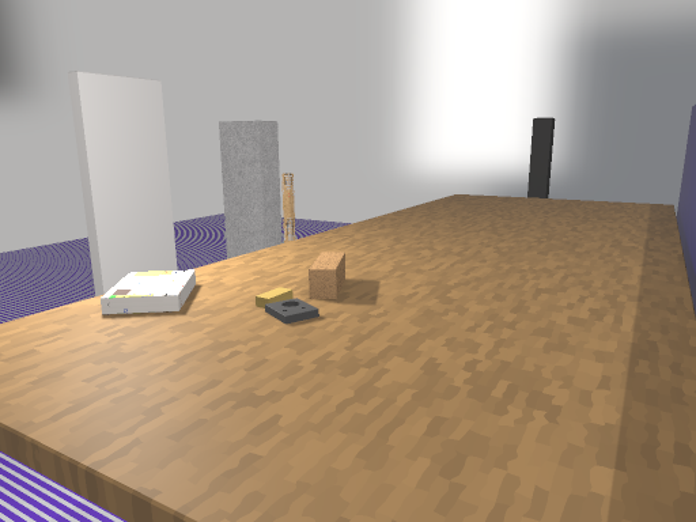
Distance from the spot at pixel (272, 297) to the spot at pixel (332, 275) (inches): 3.7
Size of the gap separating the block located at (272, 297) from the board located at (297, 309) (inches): 0.3
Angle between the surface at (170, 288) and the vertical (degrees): 89
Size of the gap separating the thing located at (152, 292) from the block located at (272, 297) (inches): 4.1
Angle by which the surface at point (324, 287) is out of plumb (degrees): 0
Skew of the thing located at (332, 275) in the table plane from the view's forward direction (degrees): 6
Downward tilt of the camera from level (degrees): 13
